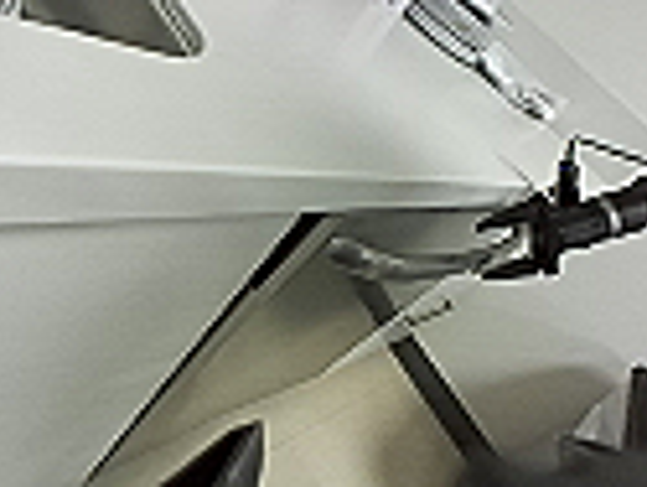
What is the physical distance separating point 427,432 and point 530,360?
417mm

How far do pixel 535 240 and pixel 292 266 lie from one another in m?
0.354

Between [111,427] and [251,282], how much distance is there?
350mm

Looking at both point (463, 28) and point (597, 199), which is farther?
point (463, 28)

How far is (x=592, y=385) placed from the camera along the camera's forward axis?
128.7 cm

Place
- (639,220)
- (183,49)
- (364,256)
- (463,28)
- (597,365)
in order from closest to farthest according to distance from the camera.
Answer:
1. (183,49)
2. (364,256)
3. (639,220)
4. (463,28)
5. (597,365)

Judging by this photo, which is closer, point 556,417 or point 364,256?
point 364,256

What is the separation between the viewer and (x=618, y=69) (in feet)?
3.805

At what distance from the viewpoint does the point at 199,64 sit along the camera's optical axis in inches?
13.46

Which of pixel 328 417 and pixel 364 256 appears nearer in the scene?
pixel 364 256

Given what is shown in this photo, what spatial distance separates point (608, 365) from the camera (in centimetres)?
125.6

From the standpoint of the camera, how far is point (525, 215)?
2.034 feet

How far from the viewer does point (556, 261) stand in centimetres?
63.1

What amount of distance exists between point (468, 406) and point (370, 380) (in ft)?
1.080

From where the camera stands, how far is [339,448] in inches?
51.31

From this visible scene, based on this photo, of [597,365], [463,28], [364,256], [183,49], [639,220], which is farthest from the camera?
[597,365]

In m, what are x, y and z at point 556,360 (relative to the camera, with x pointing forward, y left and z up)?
(1.338, -0.669, -0.335)

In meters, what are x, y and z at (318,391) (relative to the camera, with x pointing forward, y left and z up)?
(1.394, 0.015, -0.438)

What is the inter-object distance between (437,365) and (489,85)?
919 mm

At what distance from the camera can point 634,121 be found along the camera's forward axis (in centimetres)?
115.1

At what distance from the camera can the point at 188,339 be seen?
1.750ft

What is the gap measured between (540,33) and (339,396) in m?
1.176

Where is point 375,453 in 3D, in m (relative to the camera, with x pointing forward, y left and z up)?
(1.361, -0.151, -0.609)
